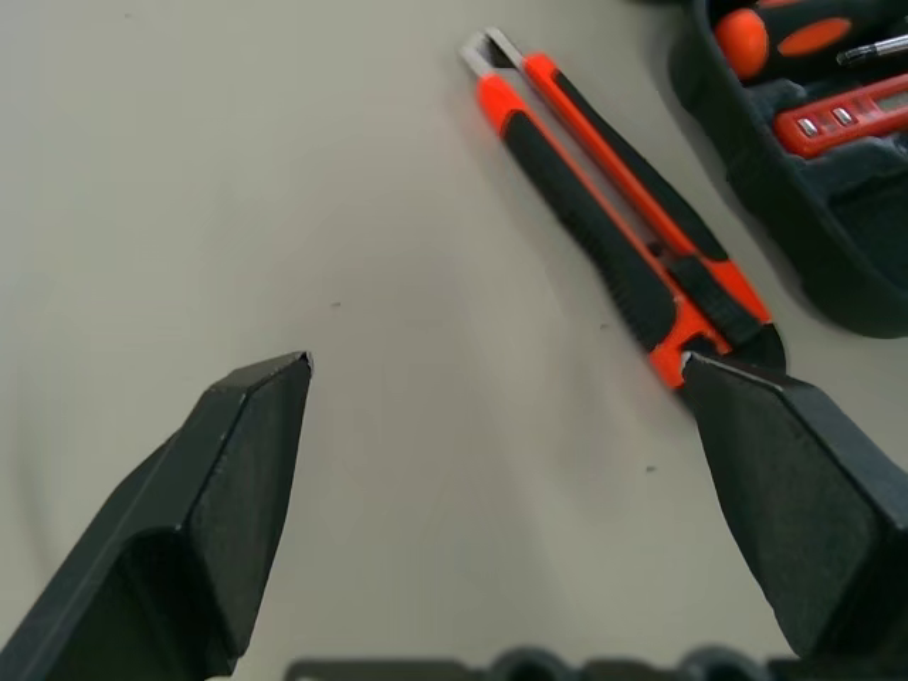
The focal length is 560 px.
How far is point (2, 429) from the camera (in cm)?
15.4
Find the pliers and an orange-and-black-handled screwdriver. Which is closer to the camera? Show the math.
Pliers: pixel (685, 298), depth ≈ 16.5 cm
Orange-and-black-handled screwdriver: pixel (773, 39), depth ≈ 18.8 cm
Comparison: 16.5 < 18.8
Closer: pliers
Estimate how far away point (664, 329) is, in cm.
16.4
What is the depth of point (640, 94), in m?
0.200
